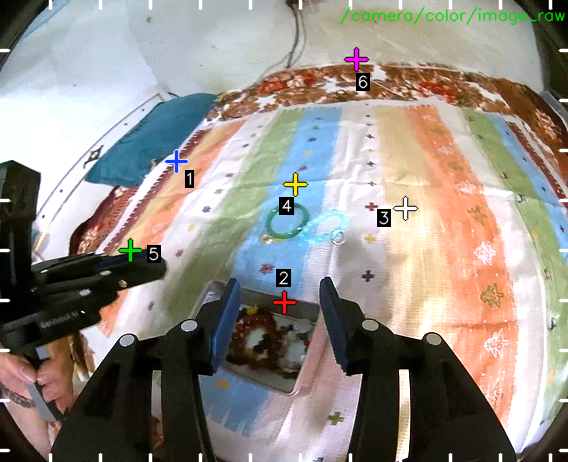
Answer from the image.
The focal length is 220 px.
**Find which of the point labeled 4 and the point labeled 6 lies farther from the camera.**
point labeled 6

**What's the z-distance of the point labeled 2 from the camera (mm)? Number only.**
223

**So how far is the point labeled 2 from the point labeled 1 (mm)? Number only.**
693

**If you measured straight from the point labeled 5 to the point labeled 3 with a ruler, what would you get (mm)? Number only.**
591

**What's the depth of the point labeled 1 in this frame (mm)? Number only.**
695

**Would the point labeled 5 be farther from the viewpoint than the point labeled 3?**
Yes.

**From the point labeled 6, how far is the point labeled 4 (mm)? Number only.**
732

